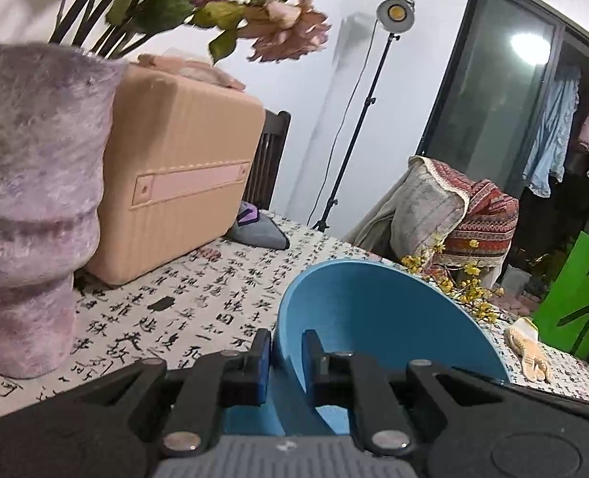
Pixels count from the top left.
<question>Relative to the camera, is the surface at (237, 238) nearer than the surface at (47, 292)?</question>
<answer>no</answer>
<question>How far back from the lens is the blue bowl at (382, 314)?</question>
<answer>225 mm</answer>
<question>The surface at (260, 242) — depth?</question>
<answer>631 mm</answer>
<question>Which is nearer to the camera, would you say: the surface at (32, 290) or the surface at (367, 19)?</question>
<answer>the surface at (32, 290)</answer>
